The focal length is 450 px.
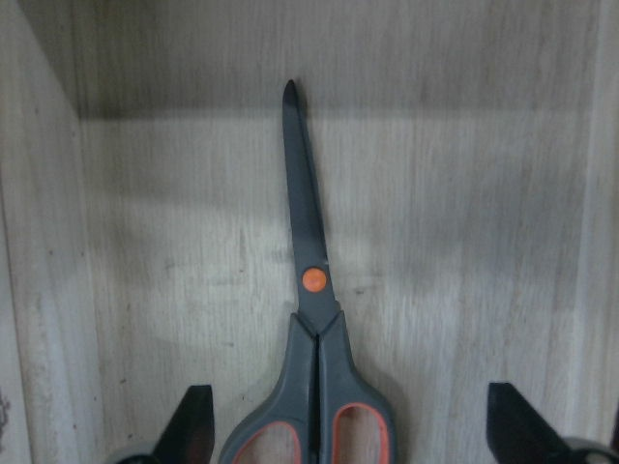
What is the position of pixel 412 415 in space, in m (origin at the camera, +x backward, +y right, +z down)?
(-0.203, 0.045, 0.084)

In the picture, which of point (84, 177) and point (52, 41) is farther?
point (84, 177)

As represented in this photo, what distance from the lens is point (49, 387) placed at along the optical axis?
16.6 cm

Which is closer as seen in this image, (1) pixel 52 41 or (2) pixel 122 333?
(1) pixel 52 41

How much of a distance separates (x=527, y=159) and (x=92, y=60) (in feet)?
0.598

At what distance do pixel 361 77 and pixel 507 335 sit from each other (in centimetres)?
12.8

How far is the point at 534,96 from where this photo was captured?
0.599 feet

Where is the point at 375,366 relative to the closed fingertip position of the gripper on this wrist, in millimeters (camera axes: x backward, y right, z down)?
(-39, 16, 2)

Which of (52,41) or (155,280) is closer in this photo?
(52,41)

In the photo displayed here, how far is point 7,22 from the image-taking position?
145 mm

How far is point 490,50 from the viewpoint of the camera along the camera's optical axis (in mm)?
180

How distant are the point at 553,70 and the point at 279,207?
125mm

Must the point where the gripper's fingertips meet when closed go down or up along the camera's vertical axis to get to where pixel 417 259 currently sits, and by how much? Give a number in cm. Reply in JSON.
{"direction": "up", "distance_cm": 4.6}

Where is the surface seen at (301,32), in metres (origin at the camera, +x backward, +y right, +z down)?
(-0.178, -0.005, -0.079)

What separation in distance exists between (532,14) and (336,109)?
0.285ft

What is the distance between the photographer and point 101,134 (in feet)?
0.603

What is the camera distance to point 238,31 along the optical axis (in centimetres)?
17.8

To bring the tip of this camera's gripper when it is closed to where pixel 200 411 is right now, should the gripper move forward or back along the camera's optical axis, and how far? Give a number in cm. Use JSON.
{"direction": "back", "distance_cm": 3.1}

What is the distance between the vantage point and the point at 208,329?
197 mm

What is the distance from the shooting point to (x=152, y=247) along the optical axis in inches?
7.52

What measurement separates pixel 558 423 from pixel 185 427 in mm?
175

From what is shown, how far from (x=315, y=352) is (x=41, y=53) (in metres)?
0.155

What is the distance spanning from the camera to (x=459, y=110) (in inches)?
7.21

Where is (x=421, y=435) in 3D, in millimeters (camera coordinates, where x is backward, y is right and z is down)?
(-205, 49, 94)

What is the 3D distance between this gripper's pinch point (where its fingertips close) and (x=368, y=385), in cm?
3.7
